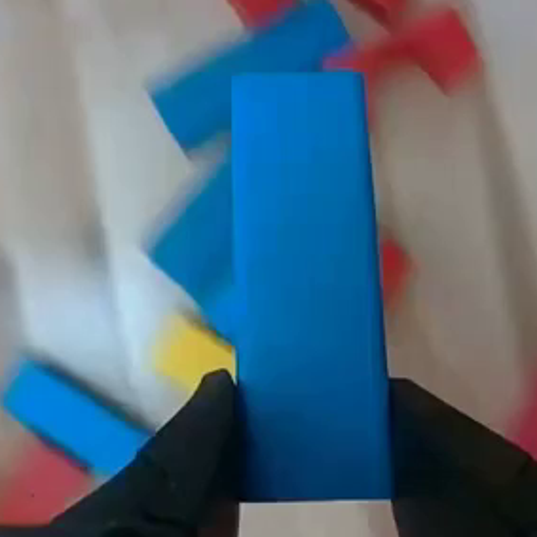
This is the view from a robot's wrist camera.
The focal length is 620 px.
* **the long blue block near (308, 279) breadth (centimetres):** 2.3
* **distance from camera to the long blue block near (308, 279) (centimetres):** 10.1
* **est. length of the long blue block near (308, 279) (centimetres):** 7.2
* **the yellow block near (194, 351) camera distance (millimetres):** 264
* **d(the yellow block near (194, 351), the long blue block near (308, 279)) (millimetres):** 169
